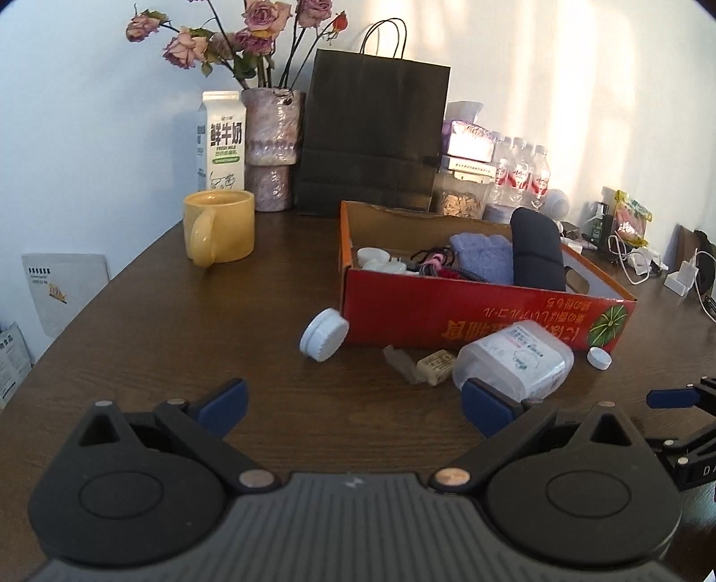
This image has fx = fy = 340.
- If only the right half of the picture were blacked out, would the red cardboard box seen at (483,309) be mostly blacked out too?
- yes
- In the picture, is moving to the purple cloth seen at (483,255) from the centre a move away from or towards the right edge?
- towards
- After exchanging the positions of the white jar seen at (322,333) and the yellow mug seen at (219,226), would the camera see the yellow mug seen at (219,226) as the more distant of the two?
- no
